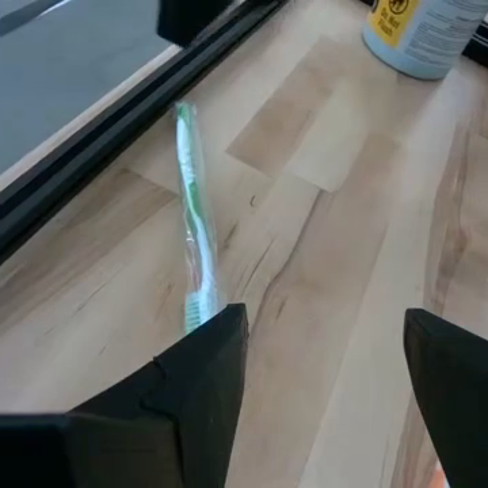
The green toothbrush at (197, 228) is located 162mm from the end effector's fingertips.
